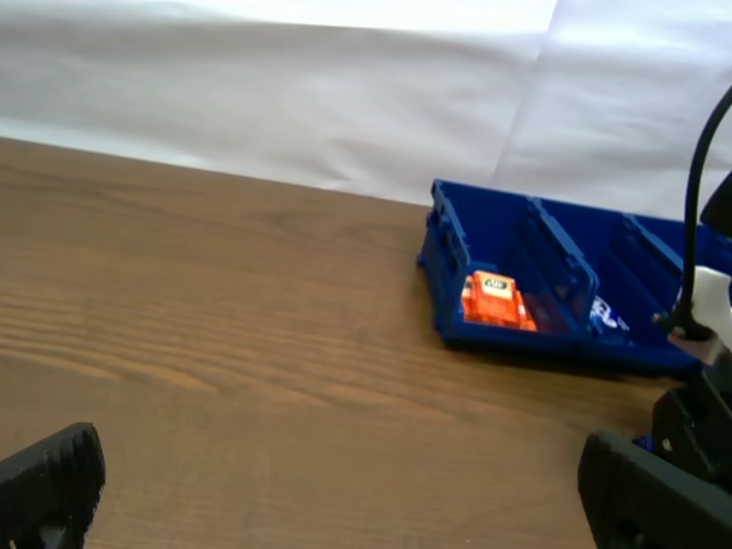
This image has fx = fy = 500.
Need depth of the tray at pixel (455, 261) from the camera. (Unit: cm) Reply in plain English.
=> The camera is separated from the tray at pixel (455, 261) by 38.6 cm.
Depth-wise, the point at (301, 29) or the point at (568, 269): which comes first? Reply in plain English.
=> Of the point at (301, 29) and the point at (568, 269), the shallower in depth is the point at (568, 269).
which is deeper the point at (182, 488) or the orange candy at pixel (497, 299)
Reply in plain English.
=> Between the point at (182, 488) and the orange candy at pixel (497, 299), the one lying at greater depth is the orange candy at pixel (497, 299).
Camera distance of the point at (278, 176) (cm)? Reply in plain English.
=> Along the camera's viewing axis, the point at (278, 176) is 59.3 cm out.
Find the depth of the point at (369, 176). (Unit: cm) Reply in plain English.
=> The z-distance from the camera to the point at (369, 176) is 59.6 cm.
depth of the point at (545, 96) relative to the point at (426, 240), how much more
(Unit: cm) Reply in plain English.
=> With the point at (426, 240) set to zero depth, the point at (545, 96) sits at 8.3 cm.
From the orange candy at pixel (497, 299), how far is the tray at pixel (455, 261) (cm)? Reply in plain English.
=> The actual distance between the orange candy at pixel (497, 299) and the tray at pixel (455, 261) is close to 5.5 cm.
